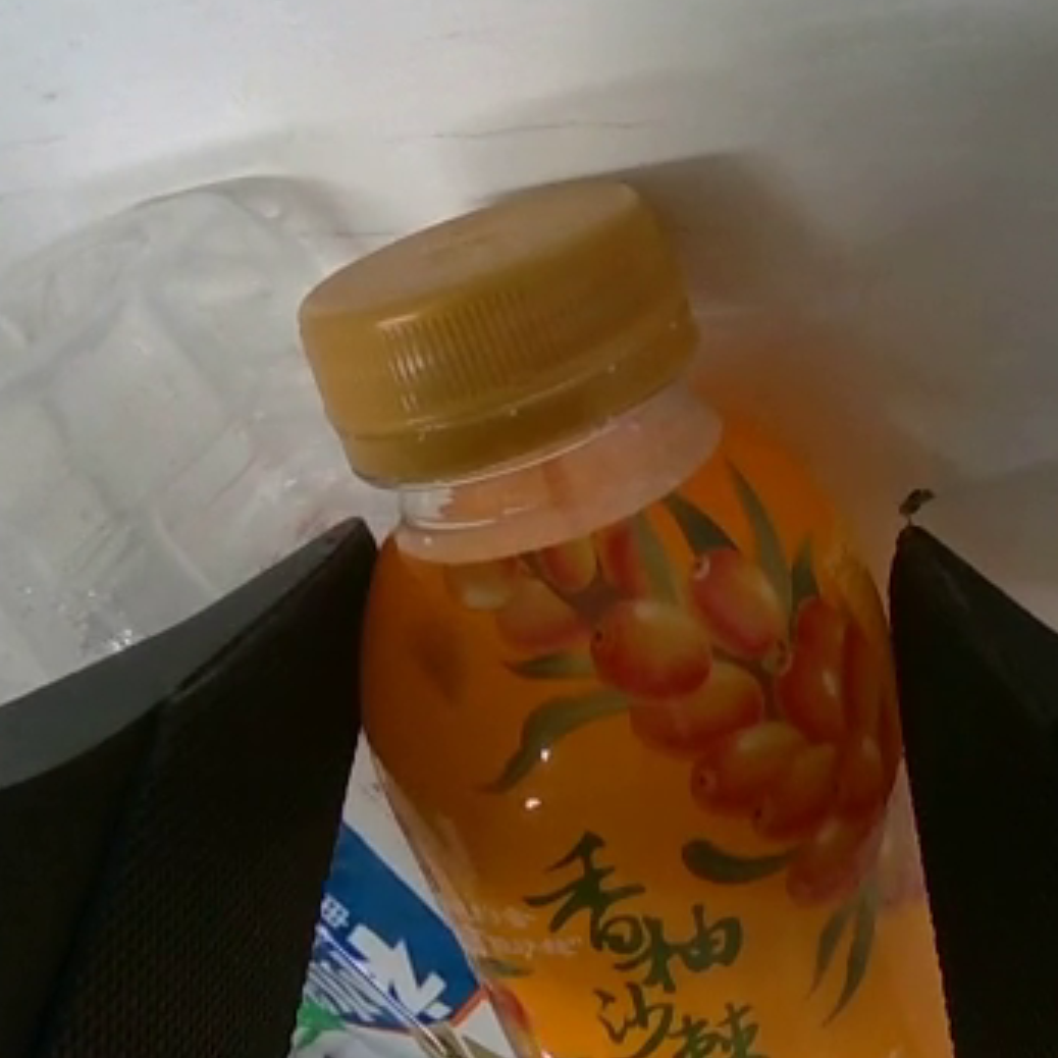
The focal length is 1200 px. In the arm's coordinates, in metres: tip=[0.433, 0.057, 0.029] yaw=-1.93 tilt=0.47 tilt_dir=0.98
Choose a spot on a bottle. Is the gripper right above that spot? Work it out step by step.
Bottle: pixel (631, 704)
Spot straight below the gripper: (705, 443)
Gap right in the image ≈ 0.017 m (measured in the arm's xy plane; from this camera angle, the point appears left of the landing spot)
Gap up in the image ≈ 0.021 m (measured in the arm's xy plane; from this camera angle, the point appears below the landing spot)
Image right, in the arm's axes = (cos(yaw), sin(yaw)) = (cos(-1.93), sin(-1.93)) = (-0.352, -0.936)
Image up, in the arm's axes = (-sin(yaw), cos(yaw)) = (0.936, -0.352)
Move = gap right × image right + gap up × image up = 0.017 × (-0.352, -0.936) + 0.021 × (0.936, -0.352) = (0.014, -0.023) m
Goal = tip + move = (0.433, 0.057) + (0.014, -0.023) = (0.447, 0.034) m
Distance to move = √(0.014² + (-0.023)²) = 0.027 m
Lined up (within 0.02 m)? 0.027 ≥ 0.02, so no
